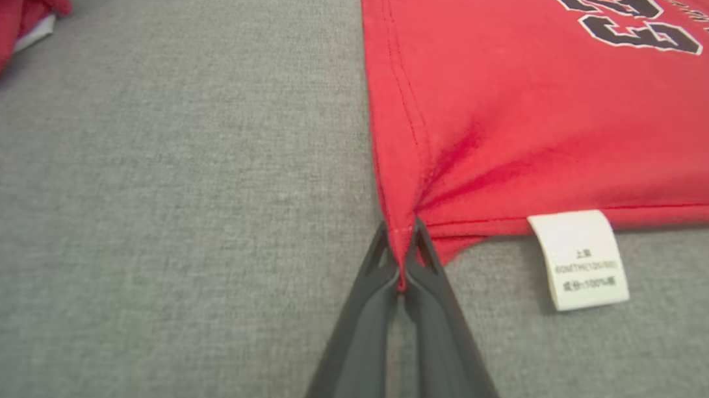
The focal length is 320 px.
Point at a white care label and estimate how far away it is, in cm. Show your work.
Position in the image: (580, 258)
Endpoints: (566, 212), (595, 306)
Size in the image = sqrt((595 - 566)^2 + (306 - 212)^2) = 98 px
Actual size ≈ 3.1 cm
Distance = focal length * actual size / size in the image = 320 * 3.1 / 98 = 10.1 cm
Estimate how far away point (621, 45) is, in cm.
17.6
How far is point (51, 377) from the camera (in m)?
0.077
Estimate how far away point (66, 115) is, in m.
0.122
